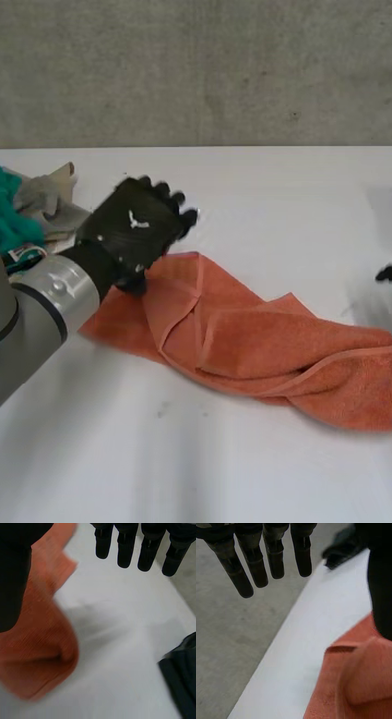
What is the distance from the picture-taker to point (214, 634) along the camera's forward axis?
1.911ft

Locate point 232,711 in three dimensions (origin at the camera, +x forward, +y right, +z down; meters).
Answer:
(0.554, -0.211, 0.308)

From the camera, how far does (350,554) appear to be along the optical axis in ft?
1.813

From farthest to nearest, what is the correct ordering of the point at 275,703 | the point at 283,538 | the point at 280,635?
the point at 283,538 → the point at 280,635 → the point at 275,703

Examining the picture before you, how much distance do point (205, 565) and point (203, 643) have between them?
11.41 inches

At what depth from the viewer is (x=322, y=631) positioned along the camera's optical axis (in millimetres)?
402

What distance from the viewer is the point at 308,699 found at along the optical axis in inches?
11.34

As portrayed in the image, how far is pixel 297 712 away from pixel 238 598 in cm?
50.1

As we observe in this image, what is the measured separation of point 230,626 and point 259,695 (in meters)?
0.284

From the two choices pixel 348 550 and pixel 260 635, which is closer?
pixel 348 550

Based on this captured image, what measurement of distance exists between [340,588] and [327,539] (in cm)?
72.8

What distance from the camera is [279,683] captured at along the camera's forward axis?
40.5 cm

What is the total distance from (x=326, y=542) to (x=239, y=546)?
59.7 centimetres

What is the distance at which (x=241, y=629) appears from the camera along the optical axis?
63.4 centimetres

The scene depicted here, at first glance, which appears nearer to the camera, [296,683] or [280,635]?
[296,683]

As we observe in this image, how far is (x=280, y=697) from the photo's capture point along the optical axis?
0.359m

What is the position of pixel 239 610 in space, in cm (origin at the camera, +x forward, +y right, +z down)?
(64.6, -21.6, -4.1)

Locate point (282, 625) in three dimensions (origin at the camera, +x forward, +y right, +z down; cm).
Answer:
(72.7, -5.1, 1.9)

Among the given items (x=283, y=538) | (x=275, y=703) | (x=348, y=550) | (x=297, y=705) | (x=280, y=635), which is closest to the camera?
(x=297, y=705)

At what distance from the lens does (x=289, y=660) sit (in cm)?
44.1

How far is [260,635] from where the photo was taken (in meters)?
0.670

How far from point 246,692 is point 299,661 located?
0.278 metres

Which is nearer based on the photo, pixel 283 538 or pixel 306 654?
pixel 306 654
